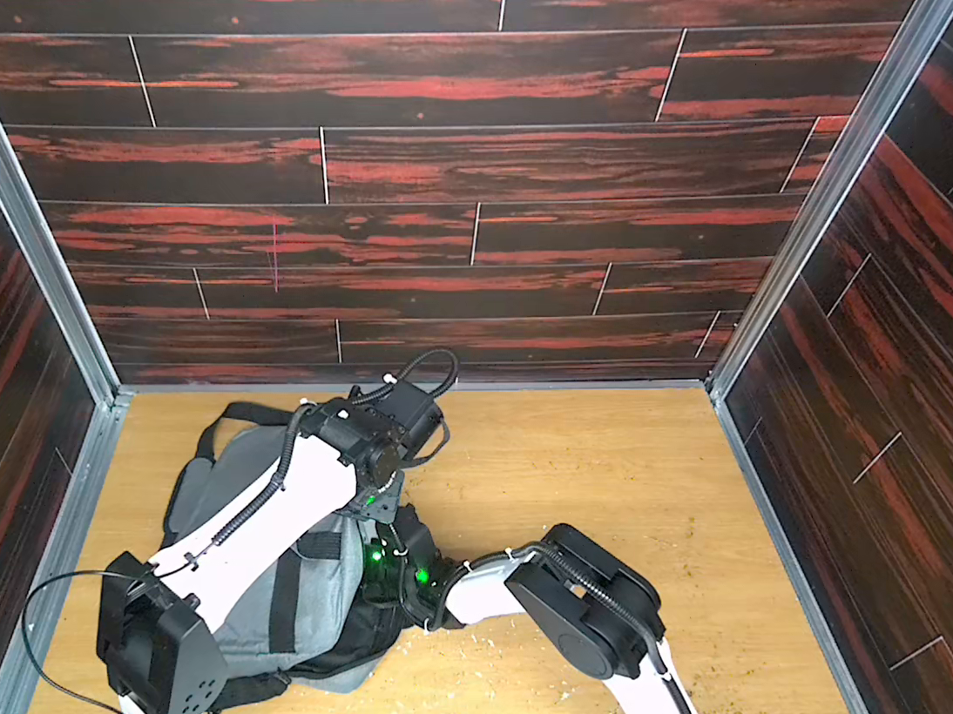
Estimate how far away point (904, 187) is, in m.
0.82
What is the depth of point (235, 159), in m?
0.90
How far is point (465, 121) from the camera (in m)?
0.86
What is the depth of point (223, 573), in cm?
48.4
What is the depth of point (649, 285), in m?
1.08
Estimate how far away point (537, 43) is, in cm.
78.5
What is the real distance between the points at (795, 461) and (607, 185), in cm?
53.6
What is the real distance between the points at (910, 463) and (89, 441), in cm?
128.5
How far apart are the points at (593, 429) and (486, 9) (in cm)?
68.7
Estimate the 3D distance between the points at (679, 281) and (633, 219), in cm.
16.4
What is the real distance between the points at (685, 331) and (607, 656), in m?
0.80
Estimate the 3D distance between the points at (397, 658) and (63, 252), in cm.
82.5
